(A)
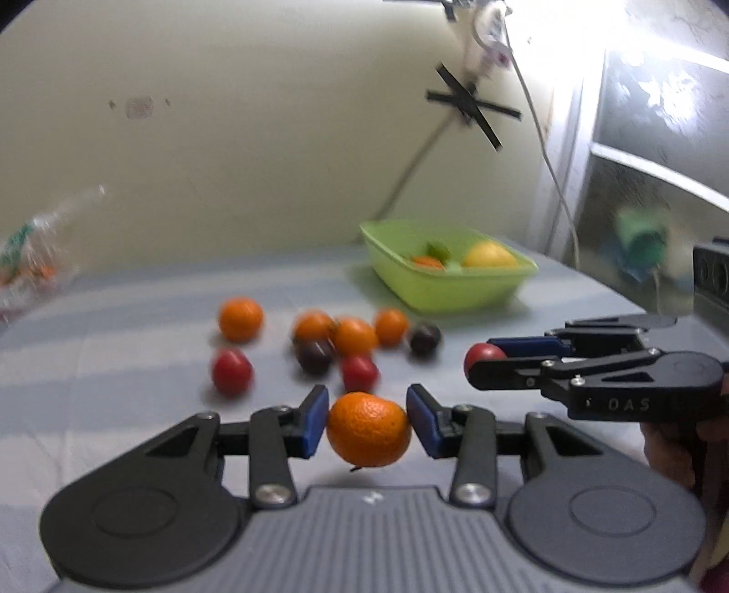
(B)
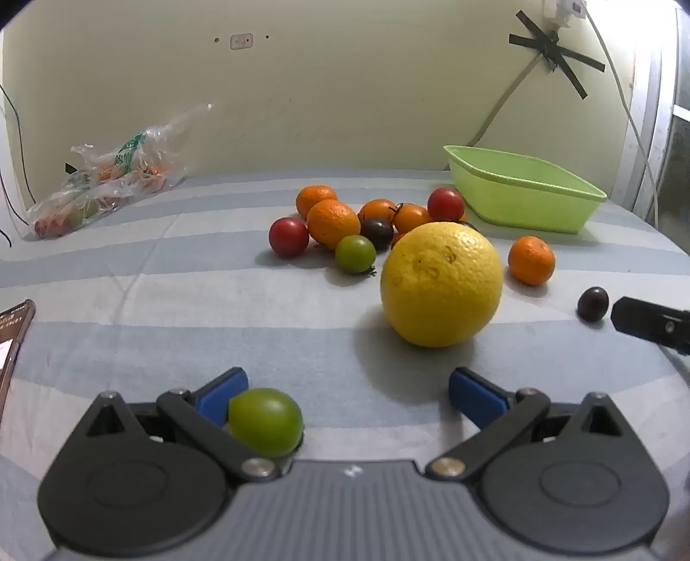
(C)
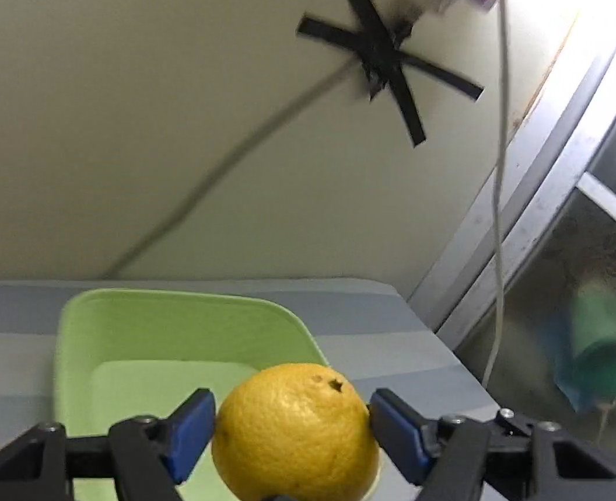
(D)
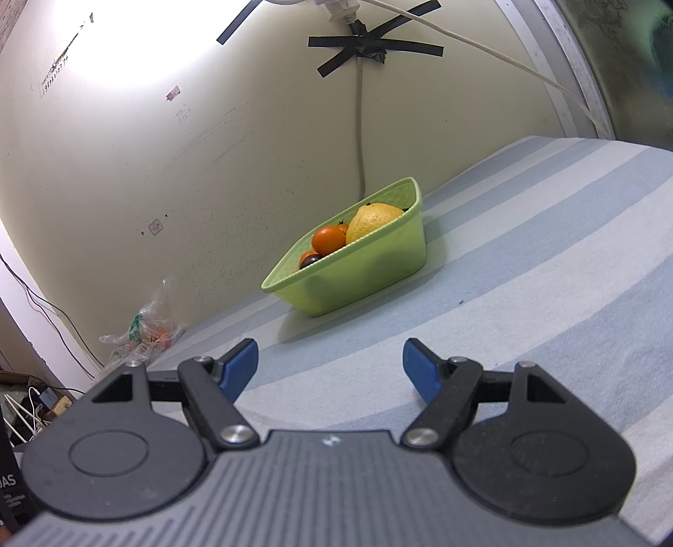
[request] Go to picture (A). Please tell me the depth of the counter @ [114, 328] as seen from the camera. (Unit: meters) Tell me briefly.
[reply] 0.262 m.
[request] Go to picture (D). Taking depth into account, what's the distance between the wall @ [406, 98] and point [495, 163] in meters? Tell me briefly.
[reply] roughly 0.168 m
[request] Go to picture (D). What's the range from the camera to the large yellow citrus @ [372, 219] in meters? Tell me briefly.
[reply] Roughly 0.263 m from the viewpoint.
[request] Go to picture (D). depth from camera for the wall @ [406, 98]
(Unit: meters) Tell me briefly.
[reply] Looks like 0.425 m.
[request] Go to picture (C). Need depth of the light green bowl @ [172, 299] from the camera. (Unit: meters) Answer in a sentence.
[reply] The camera is 0.301 m from the light green bowl @ [172, 299].
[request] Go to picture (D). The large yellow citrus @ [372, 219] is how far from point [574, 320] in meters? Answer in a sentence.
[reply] They're about 0.179 m apart.
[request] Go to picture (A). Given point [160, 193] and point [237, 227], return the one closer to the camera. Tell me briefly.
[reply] Point [160, 193].
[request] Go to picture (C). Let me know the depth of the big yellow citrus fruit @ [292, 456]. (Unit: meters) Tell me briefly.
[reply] Somewhere near 0.105 m.
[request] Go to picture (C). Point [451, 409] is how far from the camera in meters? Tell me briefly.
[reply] 0.396 m, roughly.
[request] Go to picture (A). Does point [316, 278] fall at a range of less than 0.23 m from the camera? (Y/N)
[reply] N.
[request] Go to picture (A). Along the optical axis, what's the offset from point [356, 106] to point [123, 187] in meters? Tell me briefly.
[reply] Just about -0.094 m.
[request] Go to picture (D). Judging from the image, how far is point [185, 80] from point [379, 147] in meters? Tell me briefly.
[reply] 0.363 m
